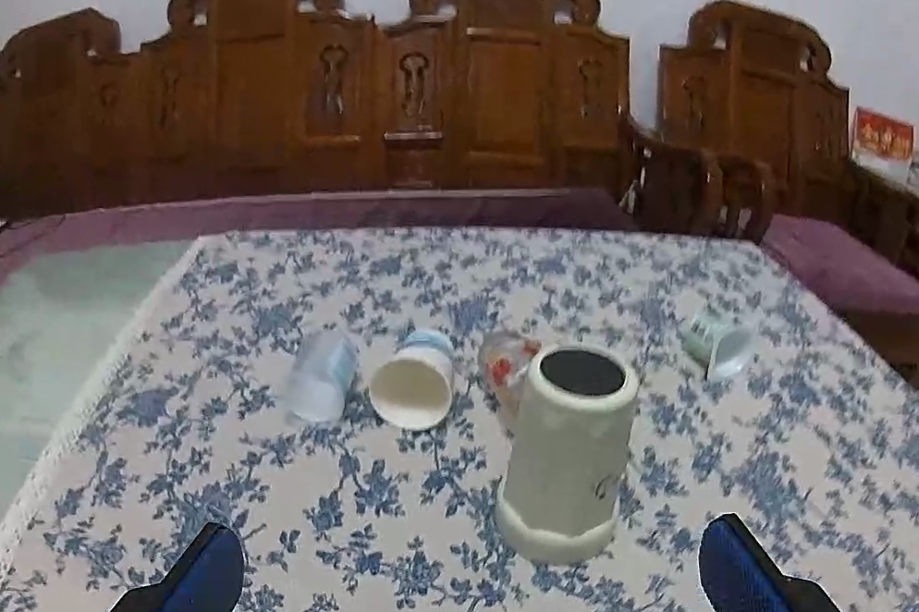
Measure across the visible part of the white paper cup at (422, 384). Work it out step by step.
Physical size ≈ 6.6 cm
Endpoints: (392, 357), (449, 409)
Apparent size = √((449 - 392)² + (409 - 357)²) = 77 px
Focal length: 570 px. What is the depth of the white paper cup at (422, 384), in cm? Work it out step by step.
Depth = focal length · physical size / apparent size = 570 · 6.6 / 77 = 48.9 cm
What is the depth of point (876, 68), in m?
1.39
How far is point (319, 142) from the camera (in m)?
1.42
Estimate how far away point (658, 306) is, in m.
0.71
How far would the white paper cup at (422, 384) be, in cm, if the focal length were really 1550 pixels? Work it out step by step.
Depth = focal length · physical size / apparent size = 1550 · 6.6 / 77 = 132.9 cm
